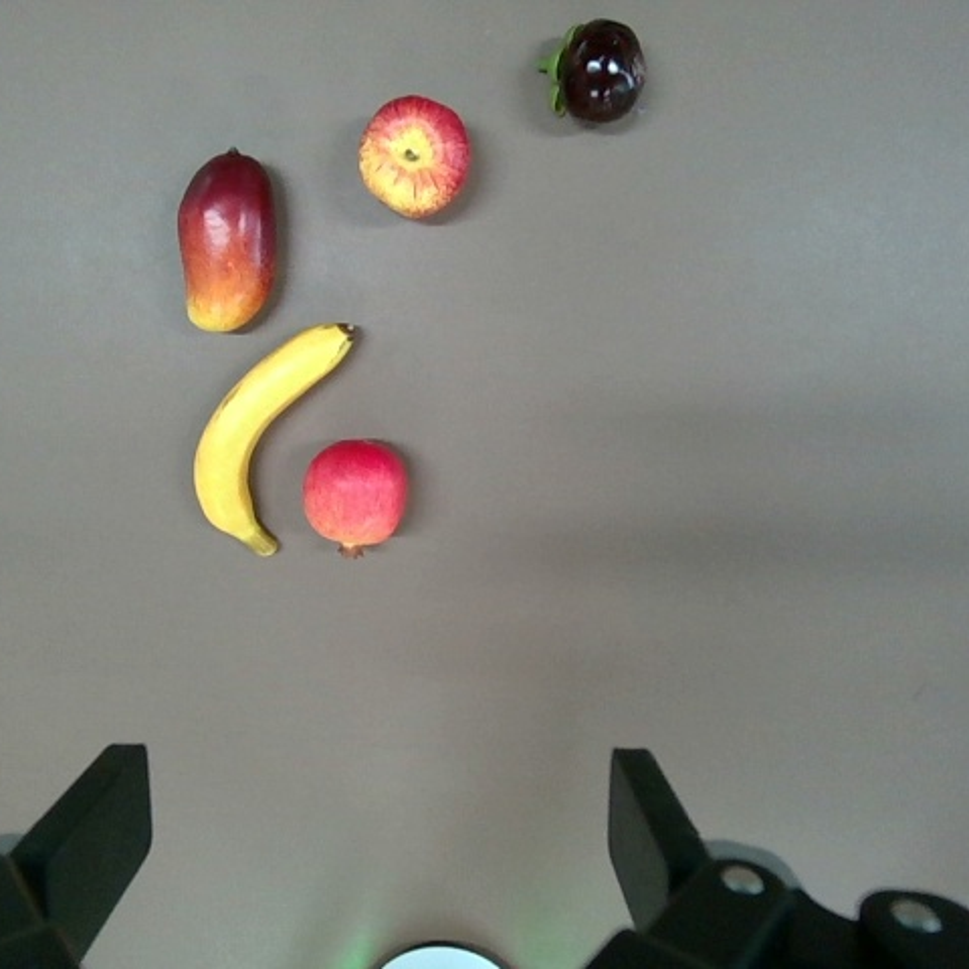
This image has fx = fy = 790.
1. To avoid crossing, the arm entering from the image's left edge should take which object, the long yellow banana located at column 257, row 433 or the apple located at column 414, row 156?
the long yellow banana
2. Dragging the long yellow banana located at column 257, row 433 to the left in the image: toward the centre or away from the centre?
away from the centre
